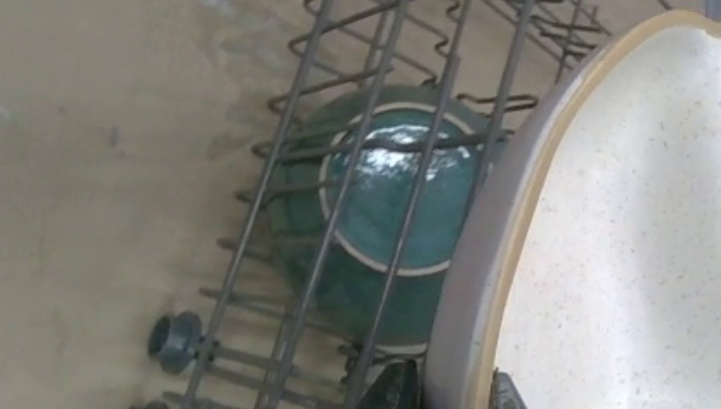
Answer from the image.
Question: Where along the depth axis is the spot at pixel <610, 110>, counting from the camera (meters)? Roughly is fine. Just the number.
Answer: 0.15

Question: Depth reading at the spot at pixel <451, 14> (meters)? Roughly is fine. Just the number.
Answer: 0.59

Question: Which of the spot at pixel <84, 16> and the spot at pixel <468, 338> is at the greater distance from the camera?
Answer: spot at pixel <84, 16>

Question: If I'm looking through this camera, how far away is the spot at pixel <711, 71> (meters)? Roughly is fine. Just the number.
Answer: 0.16

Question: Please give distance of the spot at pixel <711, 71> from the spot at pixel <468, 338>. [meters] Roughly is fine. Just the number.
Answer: 0.09

